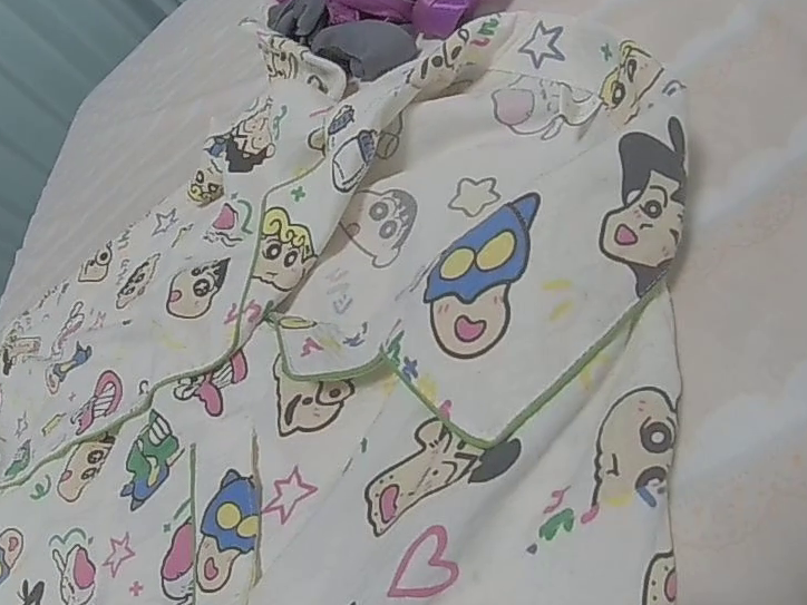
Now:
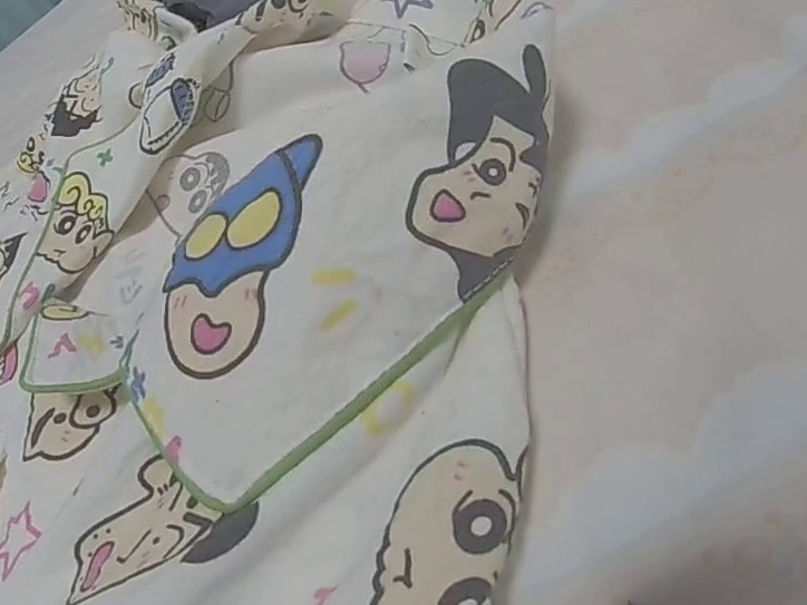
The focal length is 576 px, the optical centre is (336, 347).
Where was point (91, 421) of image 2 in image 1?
[335, 400]
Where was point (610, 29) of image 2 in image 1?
[710, 78]
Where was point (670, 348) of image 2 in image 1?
[766, 332]
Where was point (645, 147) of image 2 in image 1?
[744, 184]
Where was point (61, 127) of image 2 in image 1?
[236, 164]
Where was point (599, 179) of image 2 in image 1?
[712, 211]
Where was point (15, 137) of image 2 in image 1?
[164, 166]
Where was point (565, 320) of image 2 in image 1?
[696, 316]
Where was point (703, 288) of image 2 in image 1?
[787, 290]
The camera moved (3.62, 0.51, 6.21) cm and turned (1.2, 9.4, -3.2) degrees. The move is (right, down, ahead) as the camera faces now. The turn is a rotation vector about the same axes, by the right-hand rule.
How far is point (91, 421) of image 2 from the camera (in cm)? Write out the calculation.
Same point in image 1: (335, 400)
Lens distortion: too large to triangulate
Depth ≈ 16.9 cm
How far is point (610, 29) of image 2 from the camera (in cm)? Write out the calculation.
Same point in image 1: (710, 78)
Lens distortion: too large to triangulate
Depth ≈ 16.3 cm
